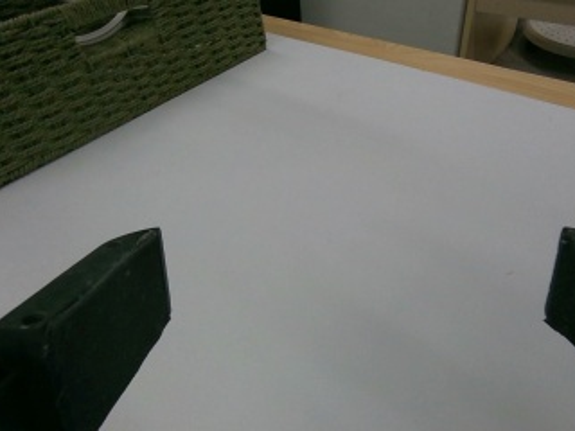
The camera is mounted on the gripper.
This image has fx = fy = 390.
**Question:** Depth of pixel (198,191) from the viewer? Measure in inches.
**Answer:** About 13.4 in

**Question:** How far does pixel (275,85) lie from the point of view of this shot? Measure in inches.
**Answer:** About 18.1 in

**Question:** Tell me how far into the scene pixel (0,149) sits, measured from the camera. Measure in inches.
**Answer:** About 14.6 in

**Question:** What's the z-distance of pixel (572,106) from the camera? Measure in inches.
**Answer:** About 14.8 in

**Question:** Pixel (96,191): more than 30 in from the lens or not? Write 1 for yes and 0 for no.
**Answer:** 0

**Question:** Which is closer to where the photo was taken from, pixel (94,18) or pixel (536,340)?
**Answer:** Pixel (536,340)

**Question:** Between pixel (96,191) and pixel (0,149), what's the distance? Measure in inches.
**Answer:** About 3.8 in

